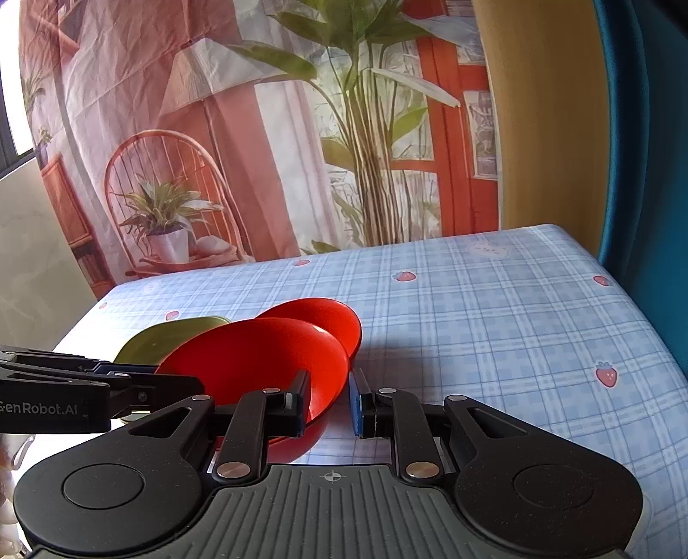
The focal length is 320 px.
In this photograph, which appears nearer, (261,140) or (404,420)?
(404,420)

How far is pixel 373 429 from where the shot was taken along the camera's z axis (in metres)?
0.09

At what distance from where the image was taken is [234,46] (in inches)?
17.00

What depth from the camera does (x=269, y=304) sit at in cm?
44.5

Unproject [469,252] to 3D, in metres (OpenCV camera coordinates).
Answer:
(0.208, -0.069, 0.443)

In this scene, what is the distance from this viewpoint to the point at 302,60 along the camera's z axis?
43.8cm

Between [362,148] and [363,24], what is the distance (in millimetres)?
228

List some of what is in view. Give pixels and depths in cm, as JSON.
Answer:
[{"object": "counter cloth", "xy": [494, 309], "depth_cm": 32.6}]

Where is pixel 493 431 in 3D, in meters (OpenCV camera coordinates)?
(0.043, 0.034, 0.071)

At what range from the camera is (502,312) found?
31.9 cm

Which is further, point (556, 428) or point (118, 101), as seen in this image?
point (118, 101)

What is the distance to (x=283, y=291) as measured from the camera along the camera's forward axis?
468mm

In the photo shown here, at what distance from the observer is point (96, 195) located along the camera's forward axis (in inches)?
27.77

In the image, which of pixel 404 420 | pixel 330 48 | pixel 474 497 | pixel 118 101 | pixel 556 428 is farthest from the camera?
pixel 118 101

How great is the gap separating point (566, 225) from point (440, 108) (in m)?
0.34

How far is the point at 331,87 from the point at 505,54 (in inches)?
12.05

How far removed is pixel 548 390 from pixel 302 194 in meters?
0.53

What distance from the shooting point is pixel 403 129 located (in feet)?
1.55
